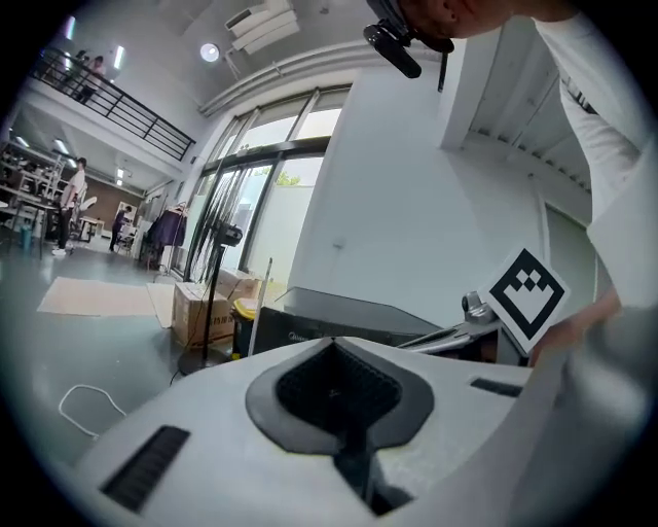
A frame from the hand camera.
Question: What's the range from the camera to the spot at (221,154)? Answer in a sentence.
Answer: Its depth is about 2.84 meters.

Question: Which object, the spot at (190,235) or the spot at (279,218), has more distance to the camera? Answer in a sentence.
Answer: The spot at (190,235) is more distant.

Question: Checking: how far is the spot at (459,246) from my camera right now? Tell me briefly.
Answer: 1.01 meters or so.

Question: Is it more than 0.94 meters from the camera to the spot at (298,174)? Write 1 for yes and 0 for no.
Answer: 1

